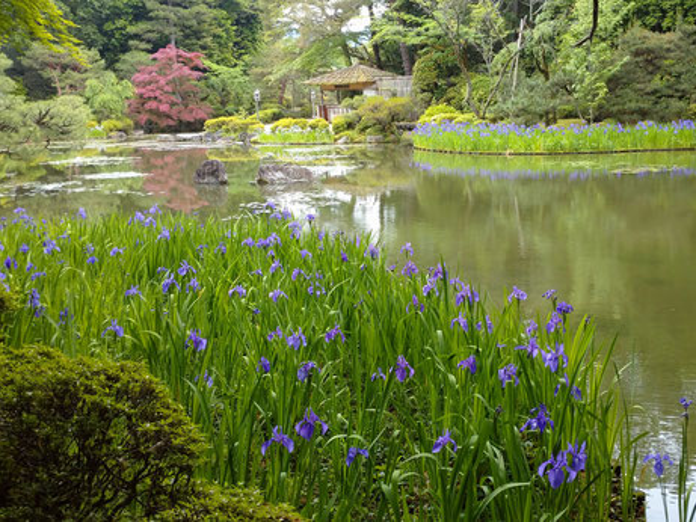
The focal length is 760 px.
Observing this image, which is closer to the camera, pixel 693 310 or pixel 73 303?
pixel 73 303

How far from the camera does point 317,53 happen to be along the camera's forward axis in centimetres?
2676

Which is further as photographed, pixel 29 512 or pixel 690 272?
pixel 690 272

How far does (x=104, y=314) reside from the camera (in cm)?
276

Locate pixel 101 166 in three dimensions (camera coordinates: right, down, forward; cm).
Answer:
(-455, -175, 1450)

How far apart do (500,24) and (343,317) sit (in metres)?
18.2

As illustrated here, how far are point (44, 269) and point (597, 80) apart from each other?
14.9 m

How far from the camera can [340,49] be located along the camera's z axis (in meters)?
27.8

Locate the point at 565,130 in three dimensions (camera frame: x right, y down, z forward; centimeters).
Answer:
(402, -242, 1373)

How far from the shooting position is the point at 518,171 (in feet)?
36.1

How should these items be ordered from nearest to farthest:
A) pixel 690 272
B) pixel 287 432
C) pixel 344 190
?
pixel 287 432
pixel 690 272
pixel 344 190

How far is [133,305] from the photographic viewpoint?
2.61 meters

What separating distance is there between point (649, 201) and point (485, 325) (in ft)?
19.1

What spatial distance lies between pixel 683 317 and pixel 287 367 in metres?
2.34

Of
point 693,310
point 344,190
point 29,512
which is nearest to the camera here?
point 29,512

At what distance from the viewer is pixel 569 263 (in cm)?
488

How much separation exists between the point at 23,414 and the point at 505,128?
1370 cm

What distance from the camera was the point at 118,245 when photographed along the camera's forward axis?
160 inches

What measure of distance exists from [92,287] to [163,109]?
27.4 metres

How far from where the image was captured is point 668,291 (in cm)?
405

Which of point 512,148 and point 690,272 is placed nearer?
point 690,272

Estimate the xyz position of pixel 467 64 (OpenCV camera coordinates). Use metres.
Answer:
(3.56, -5.88, 22.39)

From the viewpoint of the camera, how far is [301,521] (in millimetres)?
1263
